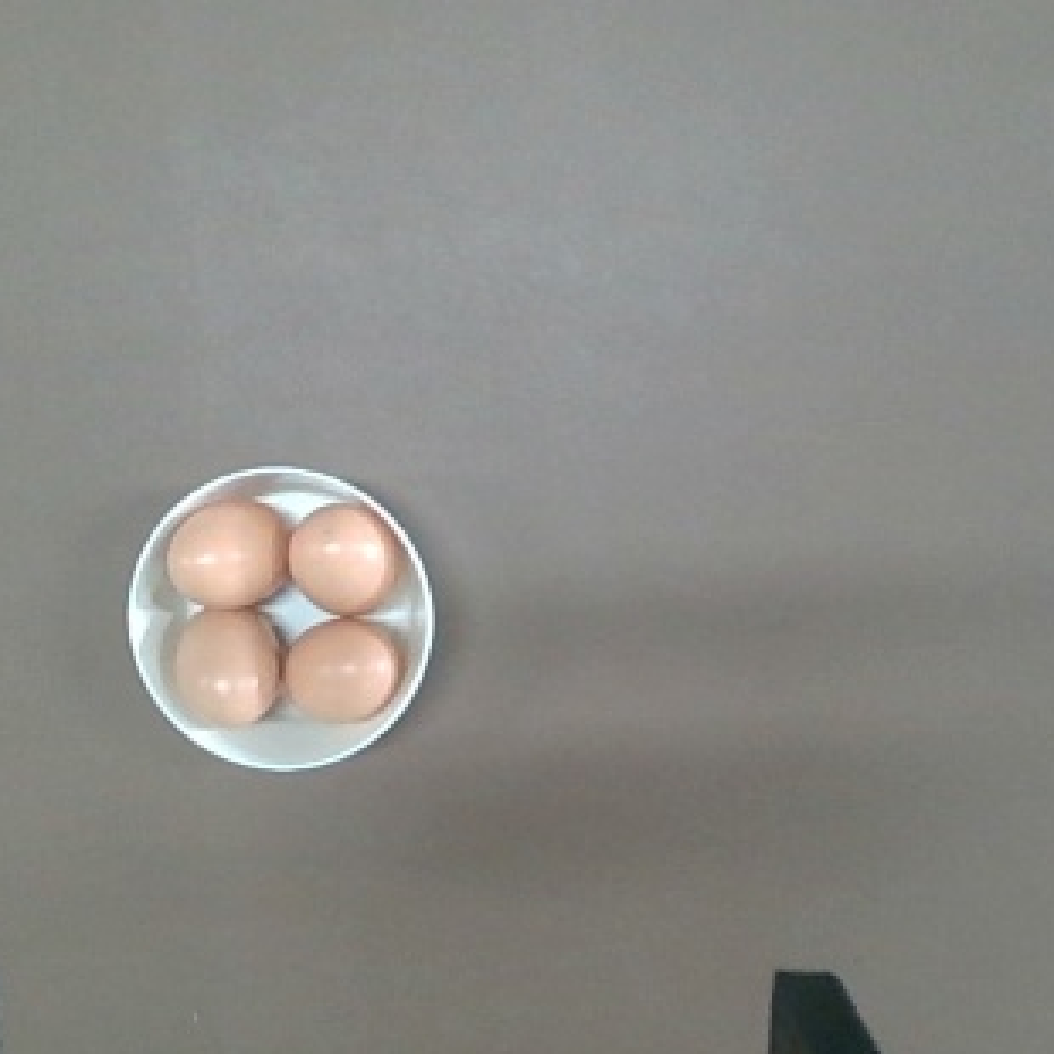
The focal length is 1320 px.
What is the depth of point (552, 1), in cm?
53.0
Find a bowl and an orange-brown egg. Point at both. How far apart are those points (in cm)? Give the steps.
Bowl: pixel (283, 739), depth ~ 52.8 cm
Orange-brown egg: pixel (222, 651), depth ~ 51.5 cm
Gap in the image plane ~ 4.3 cm
Depth gap = 52.8 - 51.5 = 1.3 cm
Straight-line distance = sqrt(gap in the image plane**2 + depth gap**2) = sqrt(4.3**2 + 1.3**2) = 4.5 cm
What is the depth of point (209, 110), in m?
0.540
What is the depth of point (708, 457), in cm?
54.6
